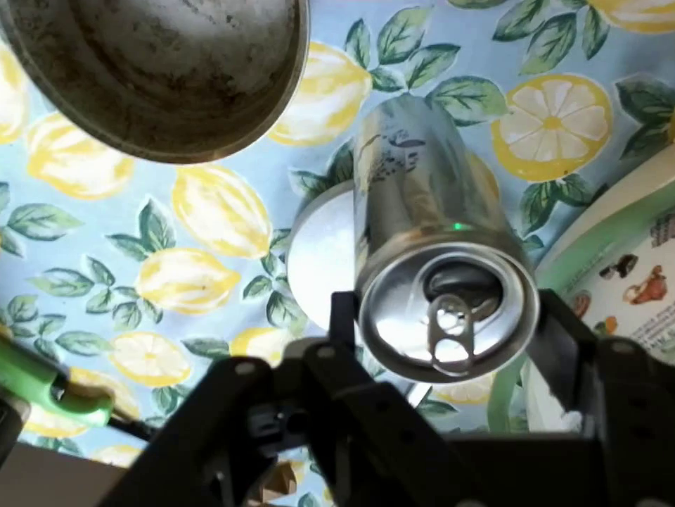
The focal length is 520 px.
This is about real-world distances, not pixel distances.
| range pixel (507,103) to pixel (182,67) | 8.3 inches |
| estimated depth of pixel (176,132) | 13.1 inches |
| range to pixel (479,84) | 12.9 inches |
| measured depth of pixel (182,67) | 13.1 inches |
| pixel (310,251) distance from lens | 15.1 inches |
